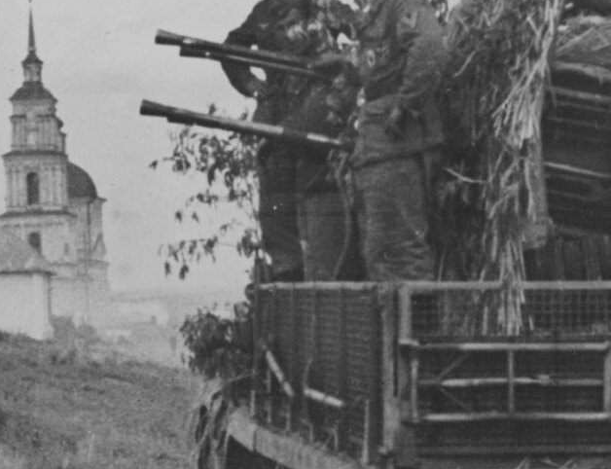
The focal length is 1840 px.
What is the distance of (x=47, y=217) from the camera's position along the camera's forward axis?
31.1m

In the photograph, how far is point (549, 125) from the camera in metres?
7.67

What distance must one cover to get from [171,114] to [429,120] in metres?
1.54

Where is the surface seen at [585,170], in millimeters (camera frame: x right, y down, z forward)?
(1154, -263, 7583)

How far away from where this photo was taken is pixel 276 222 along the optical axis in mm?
9589

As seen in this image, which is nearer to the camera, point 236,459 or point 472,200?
point 472,200

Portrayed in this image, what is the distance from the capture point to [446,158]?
7654 millimetres

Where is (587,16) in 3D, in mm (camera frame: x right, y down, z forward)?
(1258, -976, 8223)

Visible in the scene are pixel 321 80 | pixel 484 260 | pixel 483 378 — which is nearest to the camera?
pixel 483 378

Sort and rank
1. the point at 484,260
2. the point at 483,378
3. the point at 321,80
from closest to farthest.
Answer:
the point at 483,378 → the point at 484,260 → the point at 321,80

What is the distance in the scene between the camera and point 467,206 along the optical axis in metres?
7.52

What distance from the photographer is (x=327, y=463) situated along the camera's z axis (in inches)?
253

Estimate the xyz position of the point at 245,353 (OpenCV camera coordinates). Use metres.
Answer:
(-0.29, 0.58, 8.91)

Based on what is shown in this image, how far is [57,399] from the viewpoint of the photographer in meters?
20.8

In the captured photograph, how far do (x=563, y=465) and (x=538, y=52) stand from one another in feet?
6.78

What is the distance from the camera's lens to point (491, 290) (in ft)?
19.2

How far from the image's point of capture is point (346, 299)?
6359 millimetres

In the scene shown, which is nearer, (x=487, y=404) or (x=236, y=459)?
(x=487, y=404)

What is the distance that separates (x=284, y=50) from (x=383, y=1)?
5.41 ft

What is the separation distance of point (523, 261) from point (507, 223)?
0.23 m

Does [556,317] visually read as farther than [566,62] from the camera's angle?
No

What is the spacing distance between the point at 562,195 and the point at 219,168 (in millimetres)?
2835

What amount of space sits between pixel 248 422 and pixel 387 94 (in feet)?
5.92
